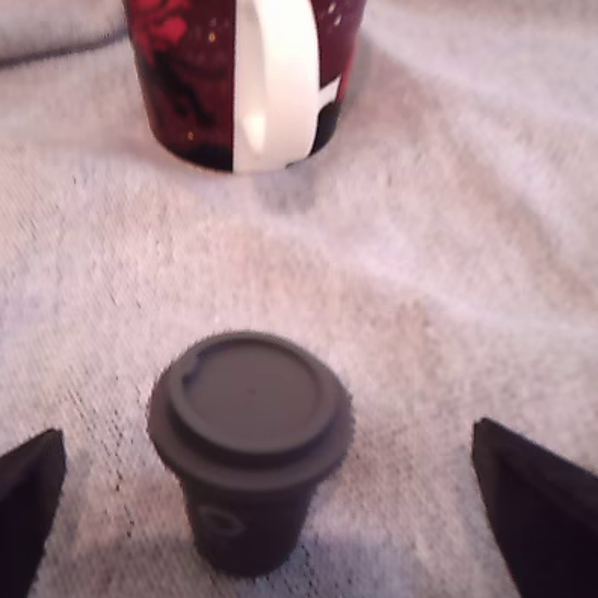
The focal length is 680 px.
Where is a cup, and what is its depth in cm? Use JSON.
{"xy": [243, 14], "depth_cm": 18.8}
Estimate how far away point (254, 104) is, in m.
0.210
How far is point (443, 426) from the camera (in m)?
0.173
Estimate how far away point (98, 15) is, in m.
0.292
